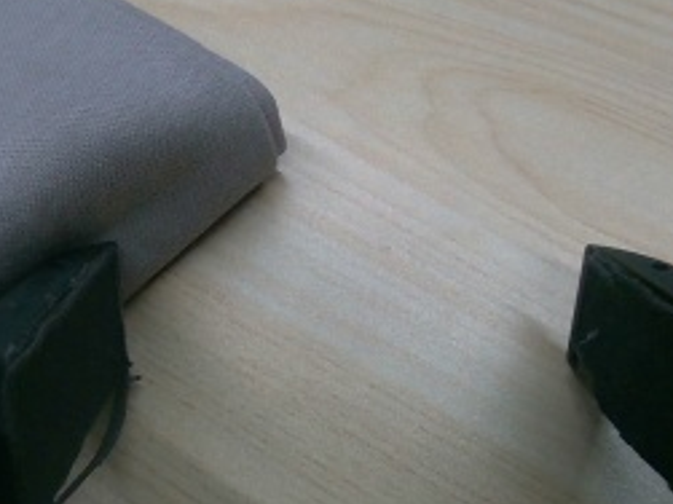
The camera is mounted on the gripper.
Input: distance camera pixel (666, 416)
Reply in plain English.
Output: Looks like 7.5 cm.
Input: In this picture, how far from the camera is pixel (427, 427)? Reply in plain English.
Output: Pixel (427, 427) sits about 10.0 cm away.
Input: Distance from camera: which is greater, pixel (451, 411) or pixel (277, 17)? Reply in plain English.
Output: Pixel (277, 17), it's more distant.
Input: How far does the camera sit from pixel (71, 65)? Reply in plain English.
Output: Its depth is about 8.9 cm.
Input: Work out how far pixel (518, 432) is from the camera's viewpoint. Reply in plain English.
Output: It's roughly 10.0 cm from the lens.
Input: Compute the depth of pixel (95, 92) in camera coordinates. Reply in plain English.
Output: 8.7 cm from the camera.
